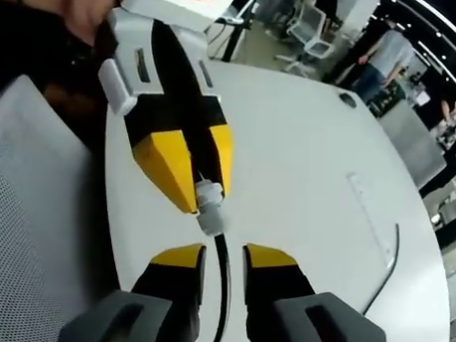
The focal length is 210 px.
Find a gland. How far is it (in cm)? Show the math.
Position in the image: (209, 206)
Edge pixels: (207, 179), (212, 236)
Span in pixels = √((212 − 207)² + (236 − 179)²) = 57 px
Physical span ≈ 3.3 cm
Depth = focal length × physical span / span in pixels = 210 × 3.3 / 57 = 12.2 cm
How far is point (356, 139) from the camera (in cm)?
65.0
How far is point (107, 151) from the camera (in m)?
0.323
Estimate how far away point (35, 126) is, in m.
0.215
